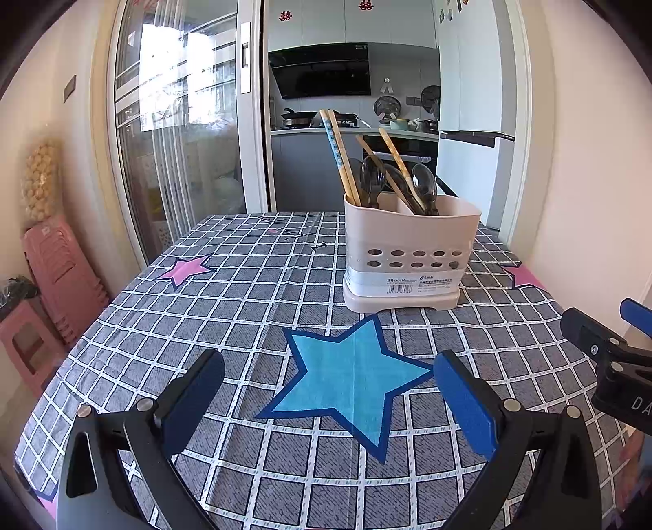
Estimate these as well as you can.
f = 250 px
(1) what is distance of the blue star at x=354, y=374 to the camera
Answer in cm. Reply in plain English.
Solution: The blue star at x=354, y=374 is at a depth of 22.8 cm.
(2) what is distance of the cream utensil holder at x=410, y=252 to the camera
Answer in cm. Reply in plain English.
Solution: The cream utensil holder at x=410, y=252 is at a depth of 25.7 cm.
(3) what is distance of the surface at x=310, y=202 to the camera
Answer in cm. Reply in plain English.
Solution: The surface at x=310, y=202 is at a depth of 208.7 cm.
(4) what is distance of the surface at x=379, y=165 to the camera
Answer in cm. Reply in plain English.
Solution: The surface at x=379, y=165 is at a depth of 28.6 cm.
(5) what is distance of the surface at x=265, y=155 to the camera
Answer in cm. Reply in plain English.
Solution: The surface at x=265, y=155 is at a depth of 58.2 cm.
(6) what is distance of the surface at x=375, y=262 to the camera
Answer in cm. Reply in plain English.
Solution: The surface at x=375, y=262 is at a depth of 26.8 cm.
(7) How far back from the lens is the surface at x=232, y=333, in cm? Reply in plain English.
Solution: The estimated depth of the surface at x=232, y=333 from the camera is 27.5 cm.
